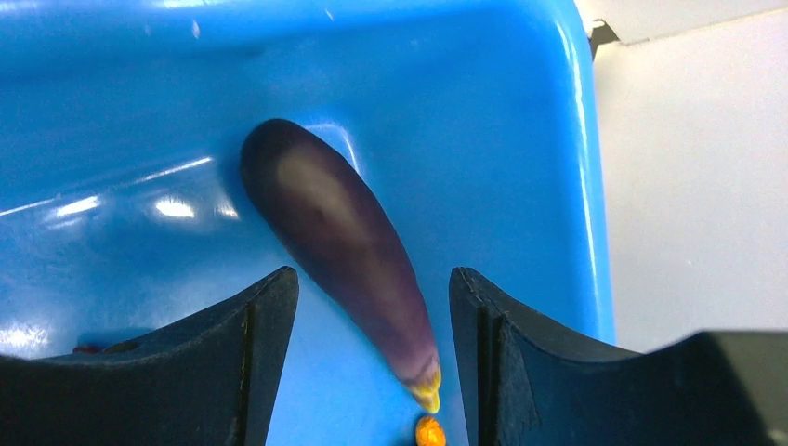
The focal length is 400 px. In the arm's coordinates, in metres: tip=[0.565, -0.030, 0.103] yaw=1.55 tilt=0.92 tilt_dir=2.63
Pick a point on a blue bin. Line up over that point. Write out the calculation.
Blue bin: at (439, 85)
Going straight down, the gripper lands at: (333, 259)
Gap right in the image ≈ 0.033 m
Gap up in the image ≈ 0.073 m
Image right, in the arm's axes = (cos(yaw), sin(yaw)) = (cos(1.55), sin(1.55)) = (0.021, 1.000)
Image up, in the arm's axes = (-sin(yaw), cos(yaw)) = (-1.000, 0.021)
Move = gap right * image right + gap up * image up = 0.033 * (0.021, 1.000) + 0.073 * (-1.000, 0.021) = (-0.072, 0.035) m
New position = tip + move = (0.565, -0.030) + (-0.072, 0.035) = (0.493, 0.005) m
Distance to move = sqrt((-0.072)^2 + 0.035^2) = 0.080 m
Lined up already (within 0.02 m)? 0.080 >= 0.02, so no
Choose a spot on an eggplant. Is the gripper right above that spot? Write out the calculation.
Eggplant: at (313, 199)
Going straight down, the gripper lands at: (333, 259)
Gap right in the image ≈ -0.011 m
Gap up in the image ≈ 0.027 m
Image right, in the arm's axes = (cos(yaw), sin(yaw)) = (cos(1.55), sin(1.55)) = (0.021, 1.000)
Image up, in the arm's axes = (-sin(yaw), cos(yaw)) = (-1.000, 0.021)
Move = gap right * image right + gap up * image up = -0.011 * (0.021, 1.000) + 0.027 * (-1.000, 0.021) = (-0.027, -0.010) m
New position = tip + move = (0.565, -0.030) + (-0.027, -0.010) = (0.538, -0.040) m
Distance to move = sqrt((-0.027)^2 + (-0.010)^2) = 0.029 m
Lined up (within 0.02 m)? 0.029 >= 0.02, so no
